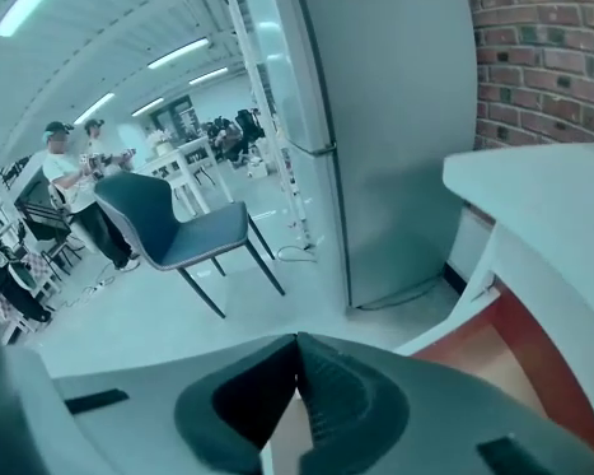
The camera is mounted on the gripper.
Prompt: How far away does the blue chair at (191, 232) sit from the point where this was shot (centimetres)?
Response: 84.9 centimeters.

Prompt: Distance of the grey fridge at (386, 85) from the lens (centimetres)?
Response: 34.0 centimeters.

Prompt: What depth does the camera see the spot at pixel (434, 91) at (centimetres)?
Response: 35.4 centimeters.

Prompt: camera distance: the spot at pixel (410, 122) less than the spot at pixel (199, 254)? Write 1 for yes and 0 for no.
Response: 1

Prompt: How much distance lies between the blue chair at (191, 232) and the grey fridge at (386, 85), point to point (centimetres)?
Response: 91.8 centimeters.

Prompt: Find the depth of the spot at pixel (253, 176). Give it in centimetres.
Response: 269.8 centimeters.

Prompt: Say the depth of the spot at pixel (317, 140). Give it in centimetres.
Response: 38.8 centimeters.

